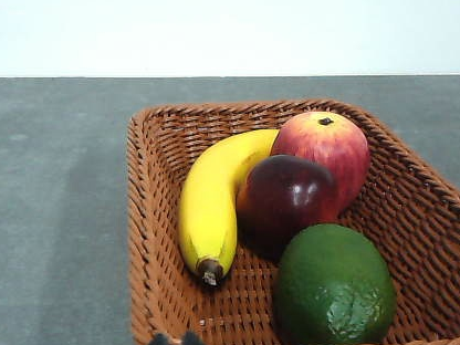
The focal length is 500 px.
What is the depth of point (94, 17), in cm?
65.7
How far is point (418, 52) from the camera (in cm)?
69.9
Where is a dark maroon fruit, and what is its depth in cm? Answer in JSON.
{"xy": [286, 194], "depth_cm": 30.0}
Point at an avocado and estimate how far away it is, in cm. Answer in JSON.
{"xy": [334, 286], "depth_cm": 23.4}
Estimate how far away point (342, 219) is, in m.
0.37
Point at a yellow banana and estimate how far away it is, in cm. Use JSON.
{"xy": [213, 199], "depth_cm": 31.6}
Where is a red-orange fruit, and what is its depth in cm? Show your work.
Pixel: (324, 149)
Edges: (290, 118), (363, 184)
Span in pixels = √((363 − 290)² + (184 − 118)²) = 98 px
Physical span ≈ 6.9 cm
Distance = focal length × physical span / span in pixels = 500 × 6.9 / 98 = 35.2 cm
